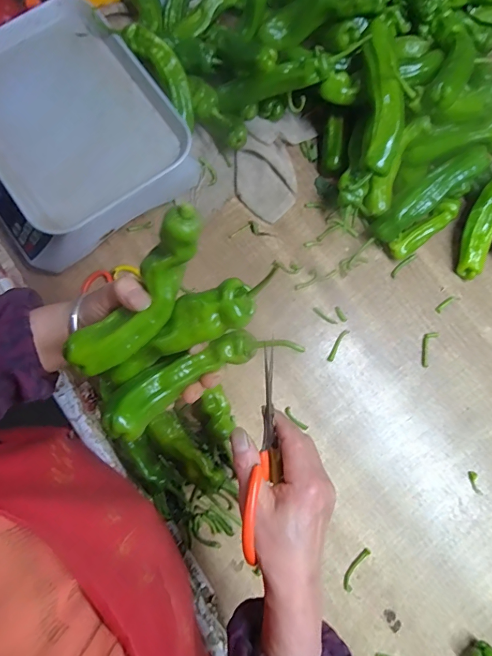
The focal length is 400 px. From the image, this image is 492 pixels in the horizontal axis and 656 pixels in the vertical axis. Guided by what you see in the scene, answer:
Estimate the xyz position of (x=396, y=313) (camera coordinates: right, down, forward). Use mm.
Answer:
(211, -20, 562)

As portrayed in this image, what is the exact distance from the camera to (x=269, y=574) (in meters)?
0.29

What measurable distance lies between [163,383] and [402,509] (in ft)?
1.24

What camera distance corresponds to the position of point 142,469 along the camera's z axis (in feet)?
1.53

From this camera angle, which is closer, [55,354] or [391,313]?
[55,354]

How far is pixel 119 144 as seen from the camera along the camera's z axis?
1.643ft

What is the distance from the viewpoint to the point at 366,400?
0.54m

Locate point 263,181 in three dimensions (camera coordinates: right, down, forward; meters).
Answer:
(0.026, -0.215, 0.589)

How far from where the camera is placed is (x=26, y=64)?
0.52m

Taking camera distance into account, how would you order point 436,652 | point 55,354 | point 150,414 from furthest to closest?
point 436,652, point 55,354, point 150,414

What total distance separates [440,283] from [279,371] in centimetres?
26.3

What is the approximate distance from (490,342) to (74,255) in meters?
0.58

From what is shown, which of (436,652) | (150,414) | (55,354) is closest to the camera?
(150,414)

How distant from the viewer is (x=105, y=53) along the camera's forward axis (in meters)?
0.52

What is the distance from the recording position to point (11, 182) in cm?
48.0

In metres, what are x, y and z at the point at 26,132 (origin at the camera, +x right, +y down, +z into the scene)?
(-0.276, -0.246, 0.507)

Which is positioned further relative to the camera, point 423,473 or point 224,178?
point 224,178

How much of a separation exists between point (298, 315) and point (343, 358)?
0.08 m

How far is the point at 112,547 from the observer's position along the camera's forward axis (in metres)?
0.30

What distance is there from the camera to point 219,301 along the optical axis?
28.8 cm

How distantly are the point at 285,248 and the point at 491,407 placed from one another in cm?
35.5

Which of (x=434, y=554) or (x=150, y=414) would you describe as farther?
(x=434, y=554)

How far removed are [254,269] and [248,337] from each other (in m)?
0.26
